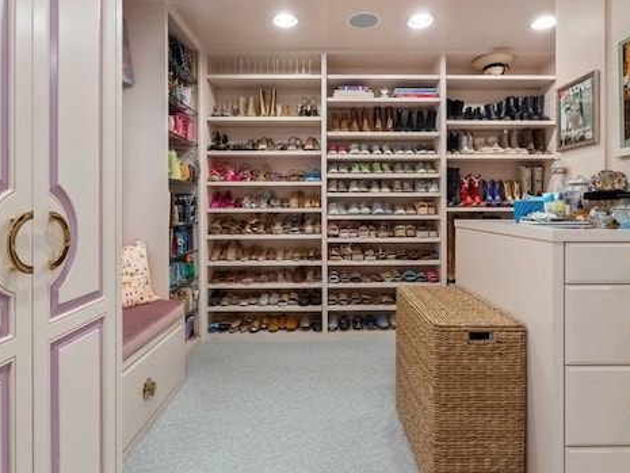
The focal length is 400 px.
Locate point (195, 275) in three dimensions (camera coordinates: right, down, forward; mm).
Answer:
(-959, 310, 3178)

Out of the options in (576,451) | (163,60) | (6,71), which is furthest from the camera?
(163,60)

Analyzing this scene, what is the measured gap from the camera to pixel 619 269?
4.14ft

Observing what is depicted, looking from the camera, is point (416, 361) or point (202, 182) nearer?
point (416, 361)

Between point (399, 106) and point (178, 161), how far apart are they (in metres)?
1.94

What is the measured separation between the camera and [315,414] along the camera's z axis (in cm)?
208

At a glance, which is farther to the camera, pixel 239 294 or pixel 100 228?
pixel 239 294

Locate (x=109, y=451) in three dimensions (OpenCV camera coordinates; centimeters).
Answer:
(-51, 53, 98)

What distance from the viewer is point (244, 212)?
3.37m

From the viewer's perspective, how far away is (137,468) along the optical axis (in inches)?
64.5

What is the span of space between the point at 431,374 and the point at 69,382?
1.14 m

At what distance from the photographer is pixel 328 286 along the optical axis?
11.1ft

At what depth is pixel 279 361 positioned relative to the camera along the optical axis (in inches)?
112

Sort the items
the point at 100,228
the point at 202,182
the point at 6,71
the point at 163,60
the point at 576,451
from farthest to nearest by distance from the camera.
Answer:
1. the point at 202,182
2. the point at 163,60
3. the point at 576,451
4. the point at 100,228
5. the point at 6,71

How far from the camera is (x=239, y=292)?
3530 millimetres

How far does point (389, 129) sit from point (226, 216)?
160 cm

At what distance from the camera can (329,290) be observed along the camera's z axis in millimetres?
3488

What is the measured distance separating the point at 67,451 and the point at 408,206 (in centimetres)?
310

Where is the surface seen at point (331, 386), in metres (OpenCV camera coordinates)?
(0.09, 0.89, 2.42)

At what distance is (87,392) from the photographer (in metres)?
0.90

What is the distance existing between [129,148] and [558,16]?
260 cm

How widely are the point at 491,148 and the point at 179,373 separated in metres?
2.98

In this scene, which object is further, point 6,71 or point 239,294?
point 239,294
